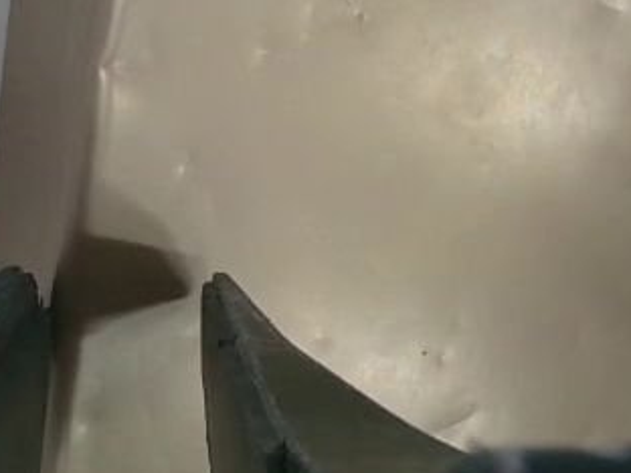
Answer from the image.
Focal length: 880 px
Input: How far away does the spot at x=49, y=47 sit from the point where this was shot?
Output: Roughly 14.4cm.
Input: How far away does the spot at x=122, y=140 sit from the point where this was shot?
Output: Roughly 13.7cm.
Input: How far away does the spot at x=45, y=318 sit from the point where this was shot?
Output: Roughly 13.2cm.
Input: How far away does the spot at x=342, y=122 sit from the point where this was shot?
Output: Roughly 15.7cm.
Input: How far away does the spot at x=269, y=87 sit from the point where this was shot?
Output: Roughly 14.8cm.
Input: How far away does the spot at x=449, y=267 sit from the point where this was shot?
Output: Roughly 17.9cm.
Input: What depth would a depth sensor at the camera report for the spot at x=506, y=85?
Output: Roughly 17.2cm.
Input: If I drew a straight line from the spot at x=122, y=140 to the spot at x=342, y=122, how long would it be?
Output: Roughly 4.1cm.
